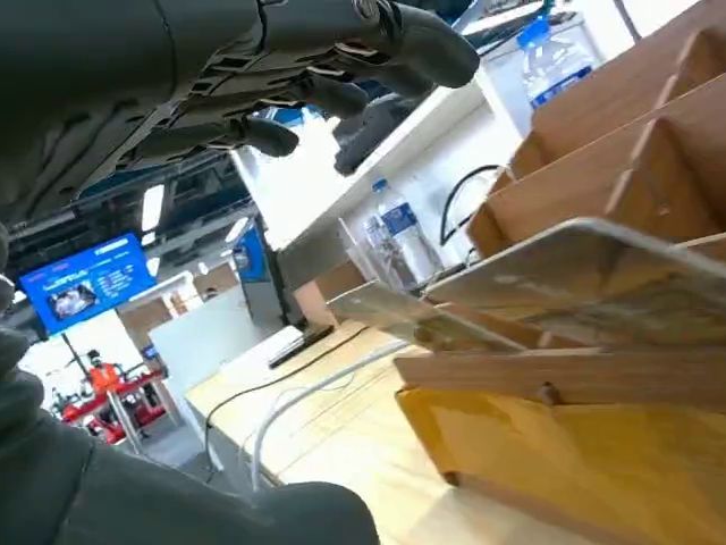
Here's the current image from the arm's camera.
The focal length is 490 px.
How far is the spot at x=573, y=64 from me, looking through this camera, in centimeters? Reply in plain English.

Measured from the camera, the spot at x=573, y=64 is 46.1 cm away.

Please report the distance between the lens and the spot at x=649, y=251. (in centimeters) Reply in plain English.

The spot at x=649, y=251 appears at a camera distance of 6.5 cm.

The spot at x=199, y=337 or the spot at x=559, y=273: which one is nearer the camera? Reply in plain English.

Between the spot at x=199, y=337 and the spot at x=559, y=273, the one more in the foreground is the spot at x=559, y=273.

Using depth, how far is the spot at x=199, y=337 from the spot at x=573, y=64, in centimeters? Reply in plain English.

Straight-line distance, the spot at x=199, y=337 to the spot at x=573, y=64: 139.0 cm.

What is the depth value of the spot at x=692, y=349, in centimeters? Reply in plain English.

Measured from the camera, the spot at x=692, y=349 is 9.9 cm away.

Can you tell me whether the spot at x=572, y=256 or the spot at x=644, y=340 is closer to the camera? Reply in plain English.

Between the spot at x=644, y=340 and the spot at x=572, y=256, the nearer to the camera turns out to be the spot at x=572, y=256.

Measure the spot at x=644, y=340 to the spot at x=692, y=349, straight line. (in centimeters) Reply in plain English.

The spot at x=644, y=340 and the spot at x=692, y=349 sit about 0.9 cm from each other.

